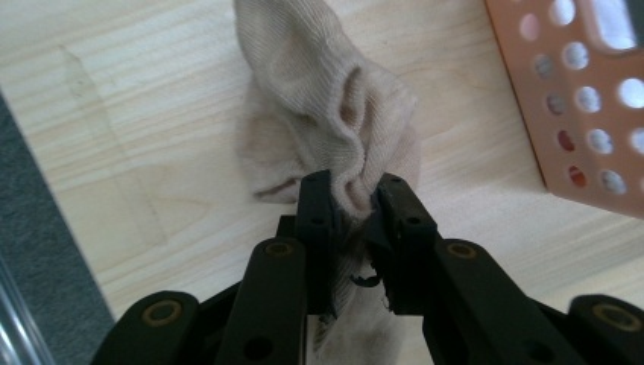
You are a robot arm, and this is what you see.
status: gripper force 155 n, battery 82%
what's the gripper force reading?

155 n

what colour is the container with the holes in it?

it's a pinkish orange colour.

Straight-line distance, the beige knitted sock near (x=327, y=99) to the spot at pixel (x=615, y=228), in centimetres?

17 cm

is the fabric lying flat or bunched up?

it's bunched up where the gripper is pinching it.

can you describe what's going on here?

a black gripper is pinching a piece of beige ribbed fabric over a light wood surface. part of an orange-pink container with round holes shows in the top right corner, and there's a dark grey area off the edge of the surface on the left.

